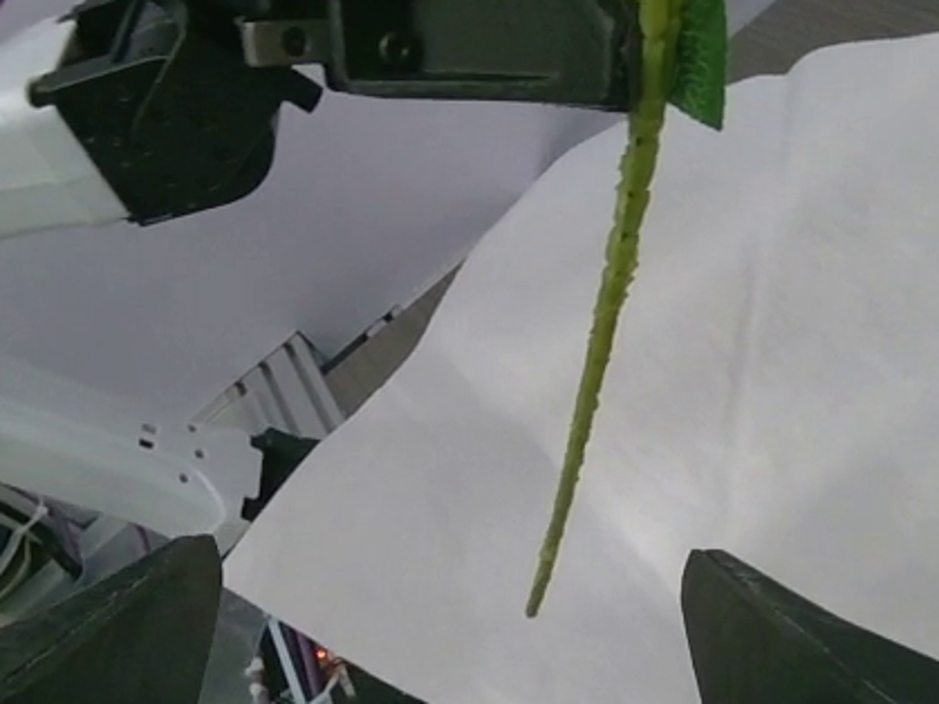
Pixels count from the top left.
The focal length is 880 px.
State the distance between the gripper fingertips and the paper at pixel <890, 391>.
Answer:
0.434 metres
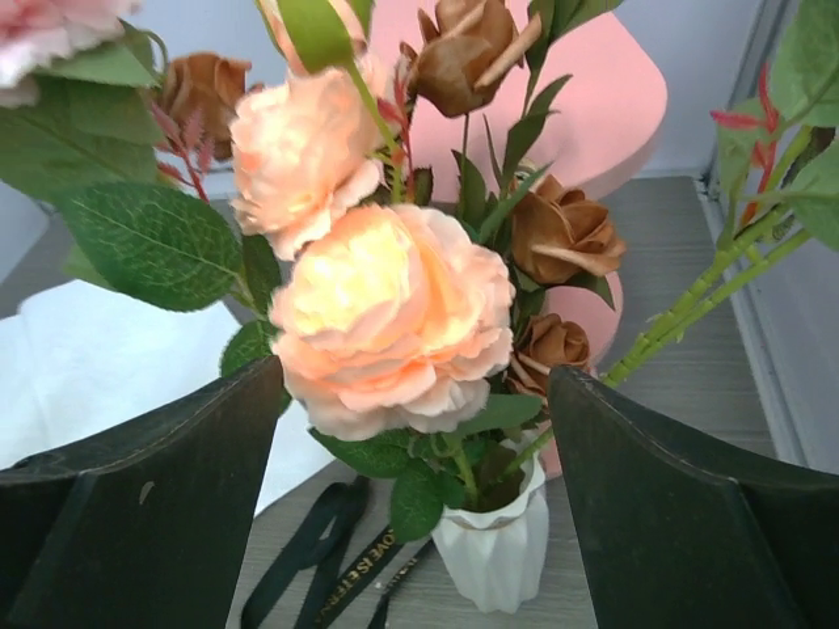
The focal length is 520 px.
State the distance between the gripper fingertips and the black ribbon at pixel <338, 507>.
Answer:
0.413 metres
